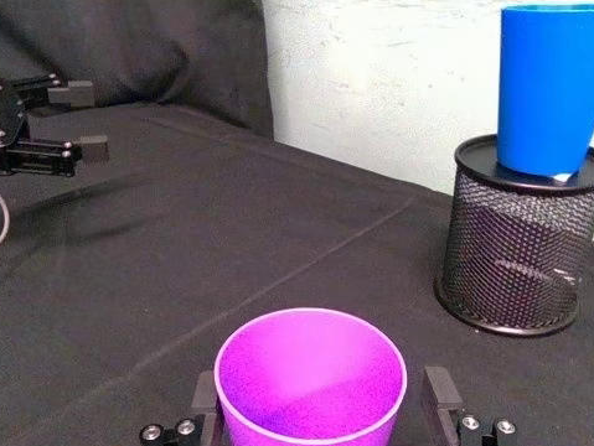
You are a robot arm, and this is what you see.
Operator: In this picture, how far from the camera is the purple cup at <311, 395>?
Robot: About 173 mm.
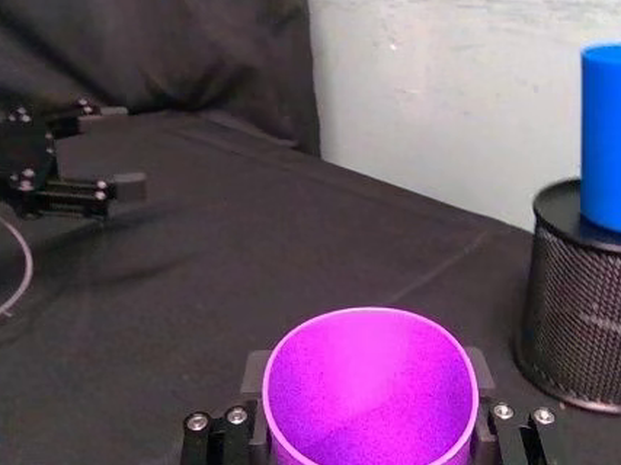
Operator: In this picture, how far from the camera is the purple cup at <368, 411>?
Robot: About 177 mm.
